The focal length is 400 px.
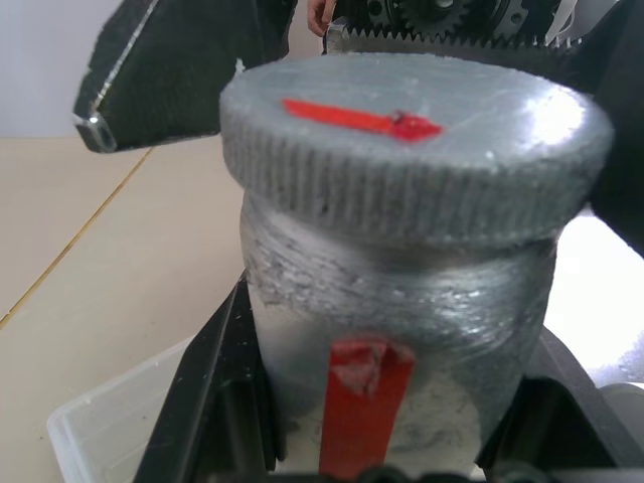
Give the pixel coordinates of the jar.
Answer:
[403,333]

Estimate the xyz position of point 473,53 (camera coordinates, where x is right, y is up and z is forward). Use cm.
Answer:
(3.1, 3.9, 8.2)

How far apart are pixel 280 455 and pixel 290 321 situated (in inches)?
1.21

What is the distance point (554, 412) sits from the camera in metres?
0.060

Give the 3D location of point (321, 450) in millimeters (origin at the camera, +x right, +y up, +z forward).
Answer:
(0, -33, 63)

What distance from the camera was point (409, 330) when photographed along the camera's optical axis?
52 mm

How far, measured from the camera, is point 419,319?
0.052 meters

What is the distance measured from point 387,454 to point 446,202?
1.57 inches

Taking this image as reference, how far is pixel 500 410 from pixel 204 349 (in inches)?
1.89

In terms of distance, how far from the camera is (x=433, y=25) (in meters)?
0.088

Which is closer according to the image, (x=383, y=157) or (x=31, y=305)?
(x=383, y=157)

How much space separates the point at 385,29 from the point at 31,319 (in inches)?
12.27

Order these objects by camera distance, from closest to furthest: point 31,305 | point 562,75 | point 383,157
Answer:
point 383,157 < point 562,75 < point 31,305

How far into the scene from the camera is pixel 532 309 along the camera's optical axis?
55 mm

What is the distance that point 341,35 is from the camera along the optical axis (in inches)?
3.41

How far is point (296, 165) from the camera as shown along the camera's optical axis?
0.163ft

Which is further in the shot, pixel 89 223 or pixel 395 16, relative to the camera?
pixel 89 223

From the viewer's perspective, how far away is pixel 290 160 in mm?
50
